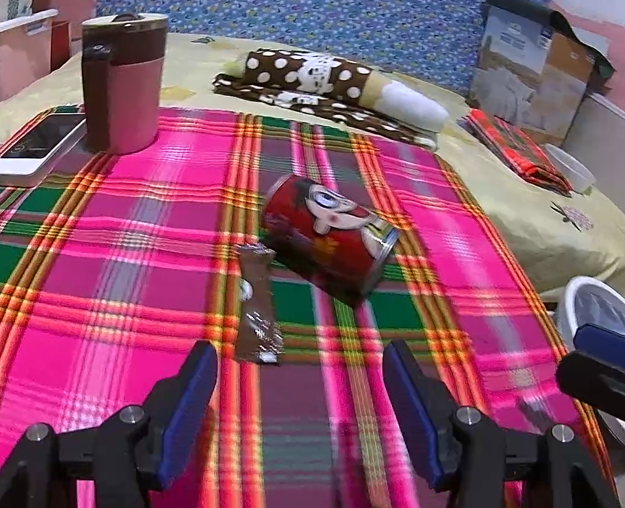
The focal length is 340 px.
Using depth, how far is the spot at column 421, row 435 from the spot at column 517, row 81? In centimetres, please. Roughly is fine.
136 cm

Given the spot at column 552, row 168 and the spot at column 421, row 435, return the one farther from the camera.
the spot at column 552, row 168

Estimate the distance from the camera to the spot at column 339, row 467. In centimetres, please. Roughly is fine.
14 cm

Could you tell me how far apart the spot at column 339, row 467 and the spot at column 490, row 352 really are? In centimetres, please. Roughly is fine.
14 cm

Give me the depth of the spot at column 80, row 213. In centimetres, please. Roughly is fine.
22 cm

